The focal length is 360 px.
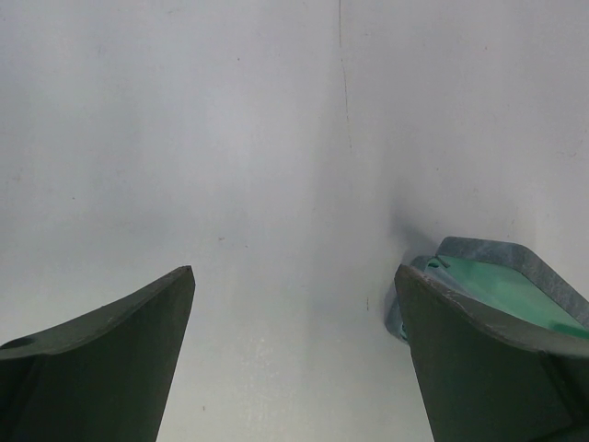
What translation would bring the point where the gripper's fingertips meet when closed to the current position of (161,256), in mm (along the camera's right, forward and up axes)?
(-73, 48, 0)

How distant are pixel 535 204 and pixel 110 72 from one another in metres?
0.373

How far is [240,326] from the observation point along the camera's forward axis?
8.52 inches

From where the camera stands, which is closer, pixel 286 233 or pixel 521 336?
pixel 521 336

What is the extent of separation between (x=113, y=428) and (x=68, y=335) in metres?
0.026

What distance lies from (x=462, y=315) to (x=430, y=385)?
3.4 centimetres

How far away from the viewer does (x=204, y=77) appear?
0.210m

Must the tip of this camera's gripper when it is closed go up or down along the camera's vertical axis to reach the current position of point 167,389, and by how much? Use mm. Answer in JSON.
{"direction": "down", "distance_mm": 38}

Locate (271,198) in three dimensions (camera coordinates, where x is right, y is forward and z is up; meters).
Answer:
(-0.017, 0.227, 0.016)

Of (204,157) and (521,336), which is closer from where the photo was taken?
(521,336)

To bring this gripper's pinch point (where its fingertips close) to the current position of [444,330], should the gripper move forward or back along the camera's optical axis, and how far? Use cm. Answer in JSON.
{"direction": "back", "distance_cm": 4.9}

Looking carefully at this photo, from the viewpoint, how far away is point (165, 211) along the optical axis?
0.198 metres

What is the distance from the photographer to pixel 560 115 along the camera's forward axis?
14.57 inches

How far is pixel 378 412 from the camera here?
26.2 cm

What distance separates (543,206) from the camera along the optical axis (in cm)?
35.5

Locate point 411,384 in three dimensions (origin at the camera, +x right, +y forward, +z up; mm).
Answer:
(88, 276, -124)

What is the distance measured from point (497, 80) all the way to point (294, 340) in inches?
11.54

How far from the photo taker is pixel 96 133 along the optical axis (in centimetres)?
18.4

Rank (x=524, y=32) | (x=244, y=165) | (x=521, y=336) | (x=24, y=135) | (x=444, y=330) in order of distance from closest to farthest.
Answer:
(x=521, y=336), (x=444, y=330), (x=24, y=135), (x=244, y=165), (x=524, y=32)

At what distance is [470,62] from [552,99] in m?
0.123

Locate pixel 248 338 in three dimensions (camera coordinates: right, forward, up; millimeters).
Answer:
(-30, 219, -70)

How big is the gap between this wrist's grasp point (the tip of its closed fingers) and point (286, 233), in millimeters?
83

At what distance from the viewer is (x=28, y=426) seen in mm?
62

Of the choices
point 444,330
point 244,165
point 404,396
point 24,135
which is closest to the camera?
point 444,330

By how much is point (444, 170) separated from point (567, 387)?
26.3 centimetres

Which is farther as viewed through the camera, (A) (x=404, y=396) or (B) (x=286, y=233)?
(A) (x=404, y=396)

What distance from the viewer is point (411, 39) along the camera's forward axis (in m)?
0.282
